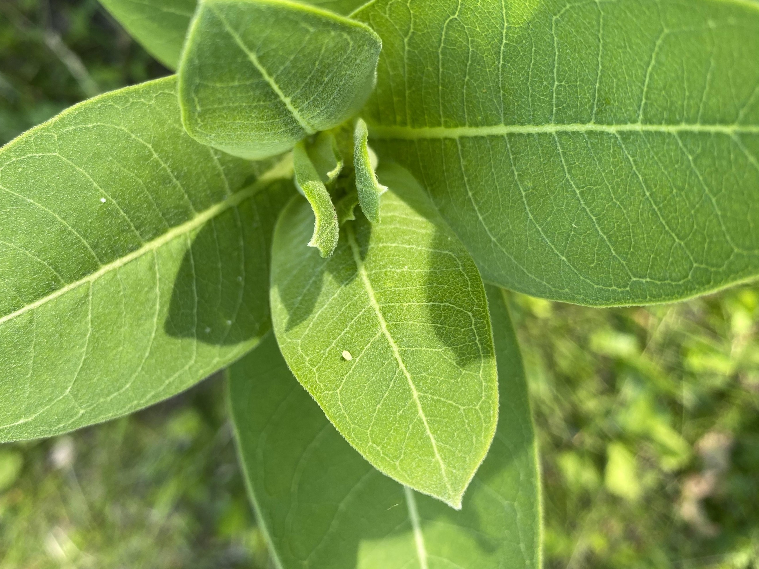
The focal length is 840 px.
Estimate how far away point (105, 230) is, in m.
0.16
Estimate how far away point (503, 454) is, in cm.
20.2
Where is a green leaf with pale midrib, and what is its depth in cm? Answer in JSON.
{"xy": [390, 337], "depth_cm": 15.1}
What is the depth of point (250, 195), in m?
0.18
